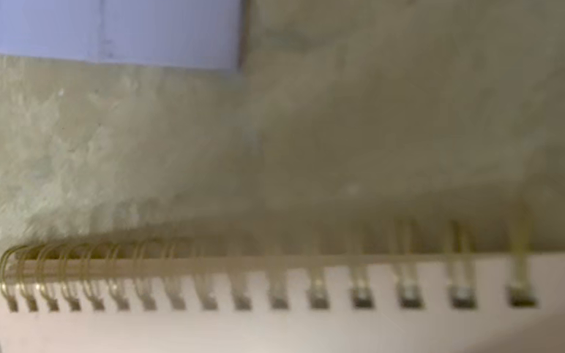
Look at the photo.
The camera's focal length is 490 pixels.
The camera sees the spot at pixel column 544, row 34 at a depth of 97 millimeters.
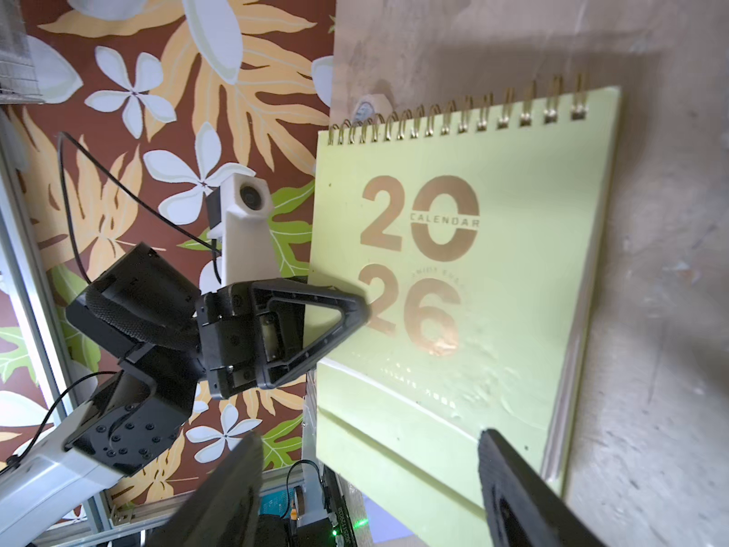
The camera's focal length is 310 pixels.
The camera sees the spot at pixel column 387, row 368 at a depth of 184 millimeters.
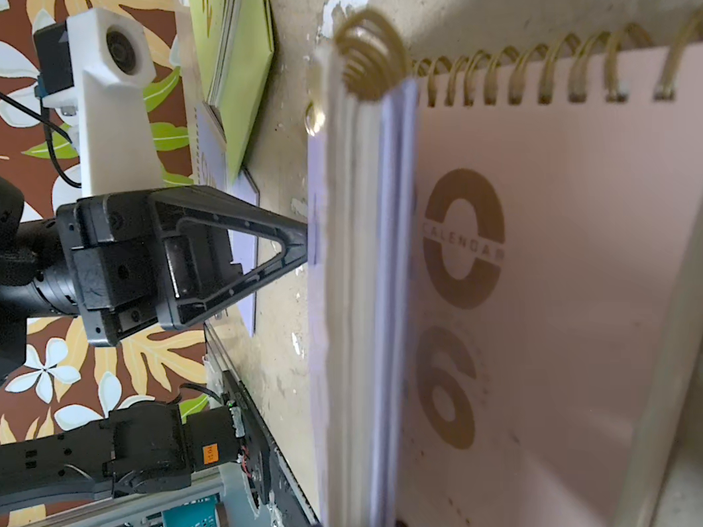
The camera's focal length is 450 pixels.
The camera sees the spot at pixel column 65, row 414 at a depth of 719 millimeters.
